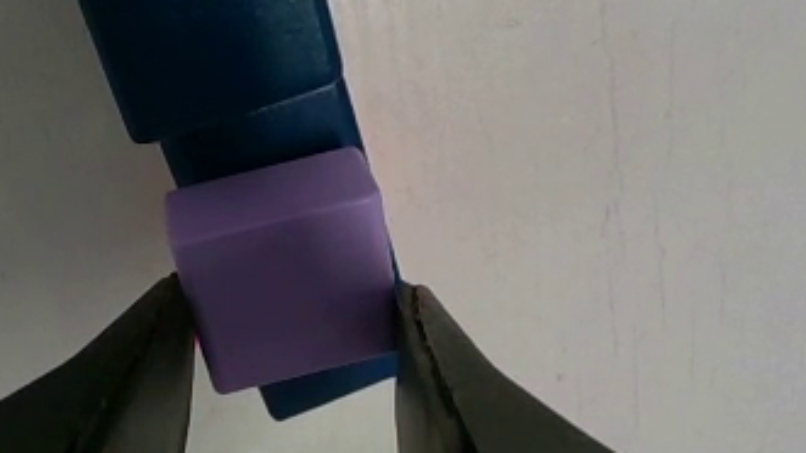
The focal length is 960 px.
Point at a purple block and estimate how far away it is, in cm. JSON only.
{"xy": [278, 244], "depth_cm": 13.7}
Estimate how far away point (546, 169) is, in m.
0.215
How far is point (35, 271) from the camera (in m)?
0.194
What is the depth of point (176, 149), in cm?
14.0
